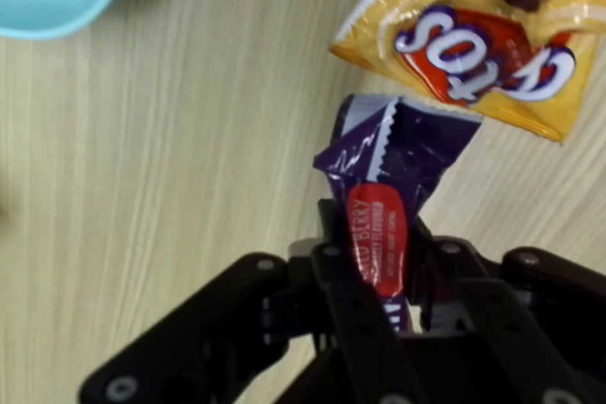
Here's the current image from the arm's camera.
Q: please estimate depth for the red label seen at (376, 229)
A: approximately 139 mm
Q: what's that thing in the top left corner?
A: it's part of a light blue round object with a rim, maybe a bowl or plate.
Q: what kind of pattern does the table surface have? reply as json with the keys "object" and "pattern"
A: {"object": "table surface", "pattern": "wood grain"}
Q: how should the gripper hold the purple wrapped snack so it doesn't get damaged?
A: gently, without squeezing hard
